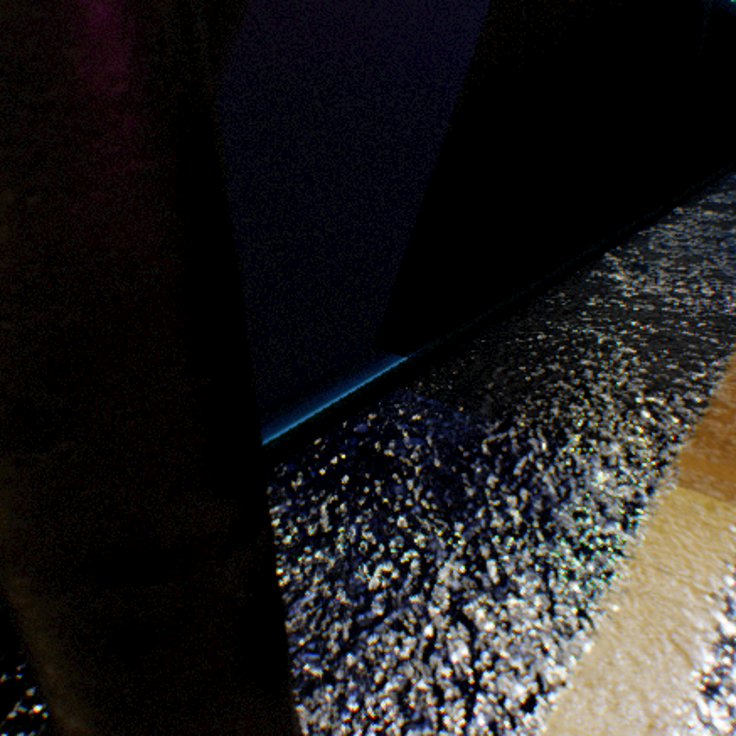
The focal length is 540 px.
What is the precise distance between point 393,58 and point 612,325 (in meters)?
1.11

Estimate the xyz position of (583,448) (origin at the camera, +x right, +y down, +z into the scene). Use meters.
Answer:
(0.47, 0.17, 1.21)

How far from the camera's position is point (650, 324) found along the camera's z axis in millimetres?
1814

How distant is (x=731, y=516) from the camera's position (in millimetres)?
1016

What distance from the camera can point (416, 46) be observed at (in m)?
1.37

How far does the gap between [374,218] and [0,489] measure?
123 cm

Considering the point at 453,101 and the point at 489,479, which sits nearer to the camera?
the point at 489,479

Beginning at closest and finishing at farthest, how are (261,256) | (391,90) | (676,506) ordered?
(676,506) → (261,256) → (391,90)

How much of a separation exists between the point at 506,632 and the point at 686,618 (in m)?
0.26

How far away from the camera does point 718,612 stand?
843mm

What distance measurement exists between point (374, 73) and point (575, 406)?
38.2 inches

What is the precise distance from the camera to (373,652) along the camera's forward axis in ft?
2.64

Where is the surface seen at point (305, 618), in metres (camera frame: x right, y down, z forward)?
(-0.10, 0.38, 0.86)

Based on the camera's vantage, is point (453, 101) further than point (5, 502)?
Yes

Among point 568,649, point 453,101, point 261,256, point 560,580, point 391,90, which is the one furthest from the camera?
point 453,101

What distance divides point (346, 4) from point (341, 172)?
1.22 feet

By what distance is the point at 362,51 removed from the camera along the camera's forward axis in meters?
1.23

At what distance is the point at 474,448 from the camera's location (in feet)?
4.03

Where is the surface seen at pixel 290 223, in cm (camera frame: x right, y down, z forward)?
(-18, -34, 120)

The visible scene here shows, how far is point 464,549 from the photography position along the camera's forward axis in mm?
967

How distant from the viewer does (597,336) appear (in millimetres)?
1746

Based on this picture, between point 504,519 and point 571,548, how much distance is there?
121mm

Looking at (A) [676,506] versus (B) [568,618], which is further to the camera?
(A) [676,506]
